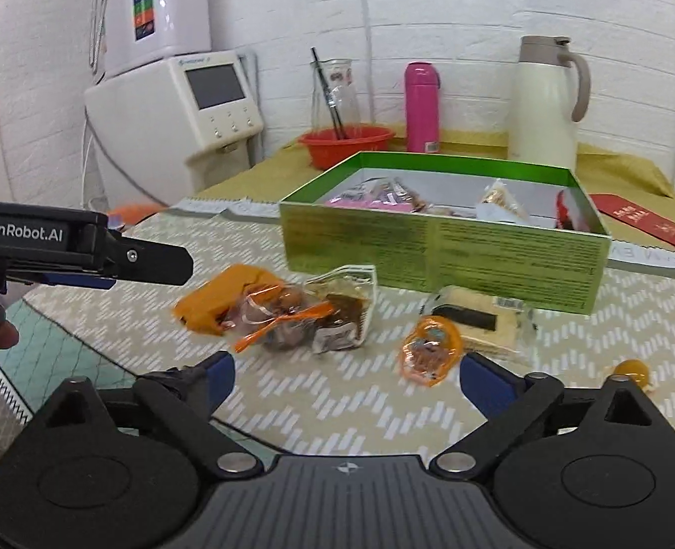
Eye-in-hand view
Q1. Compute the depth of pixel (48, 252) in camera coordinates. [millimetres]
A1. approx. 100 millimetres

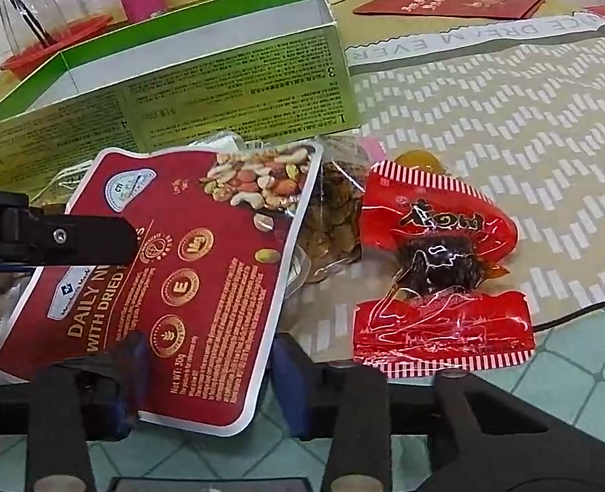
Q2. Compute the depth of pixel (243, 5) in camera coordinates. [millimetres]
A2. approx. 461 millimetres

